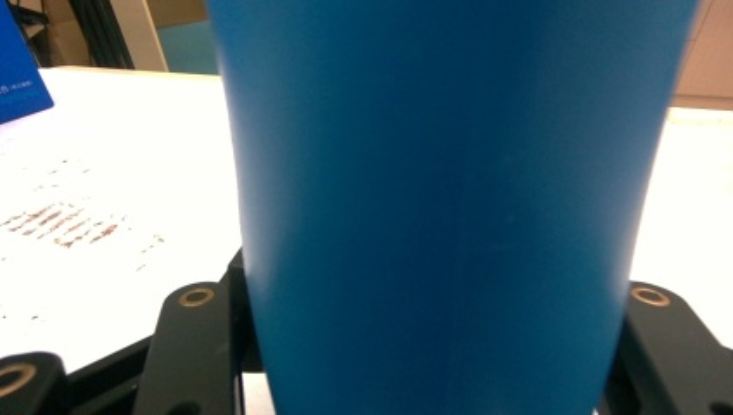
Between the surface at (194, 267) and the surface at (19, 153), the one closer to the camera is the surface at (194, 267).
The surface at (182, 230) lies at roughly 20 cm from the camera.
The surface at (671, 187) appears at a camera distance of 21 cm.
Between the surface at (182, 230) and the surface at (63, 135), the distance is 22 cm.
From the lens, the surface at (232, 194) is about 23 cm away.
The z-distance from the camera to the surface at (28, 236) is 20 cm.
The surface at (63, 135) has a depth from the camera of 33 cm.
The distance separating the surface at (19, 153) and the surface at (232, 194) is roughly 21 cm.
